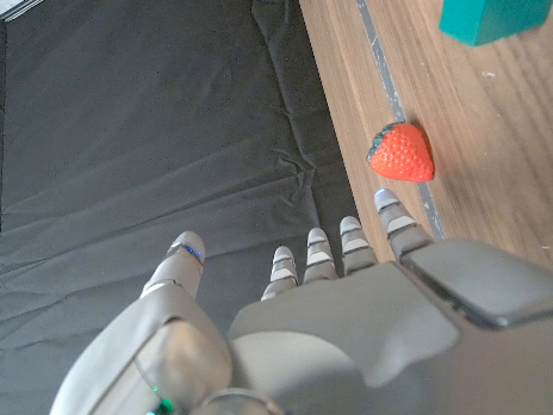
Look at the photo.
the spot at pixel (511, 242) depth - 6.2 in
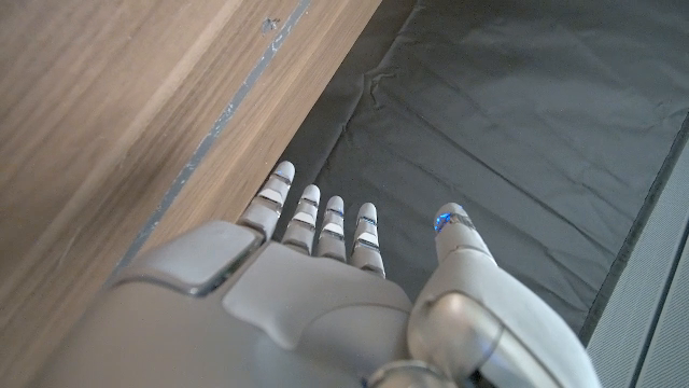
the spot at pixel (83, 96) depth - 4.8 in
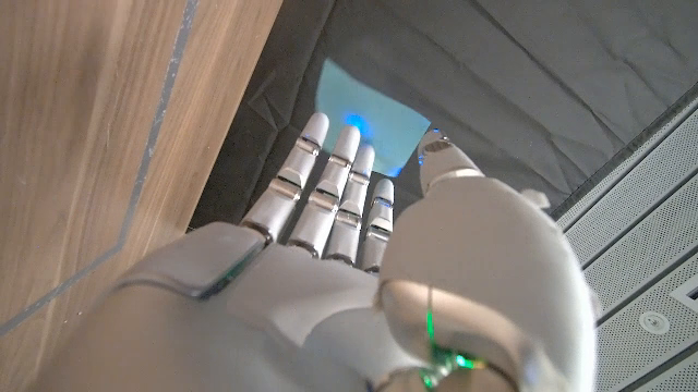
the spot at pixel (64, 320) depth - 13.2 in
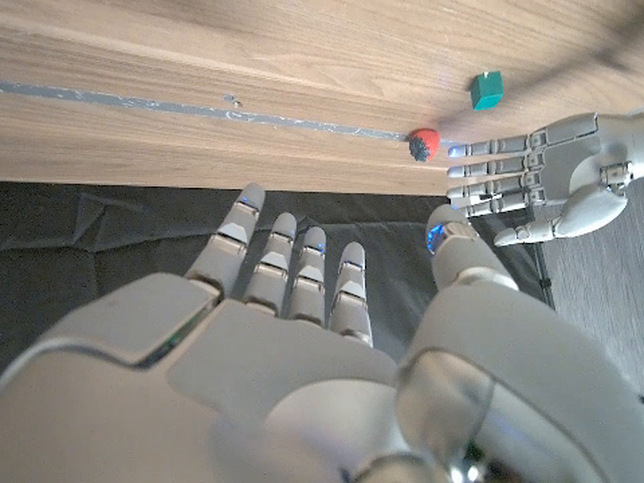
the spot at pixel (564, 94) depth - 16.1 in
